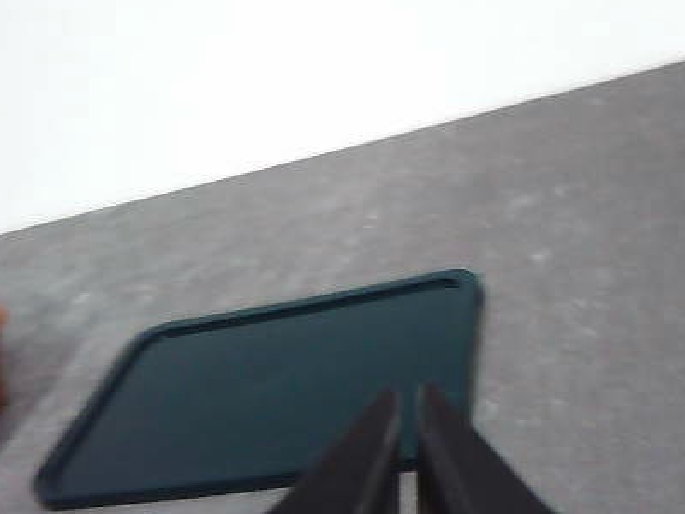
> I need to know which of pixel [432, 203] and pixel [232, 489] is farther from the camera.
pixel [432, 203]
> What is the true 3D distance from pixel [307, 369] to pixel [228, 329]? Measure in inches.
3.8
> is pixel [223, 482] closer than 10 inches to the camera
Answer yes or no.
no
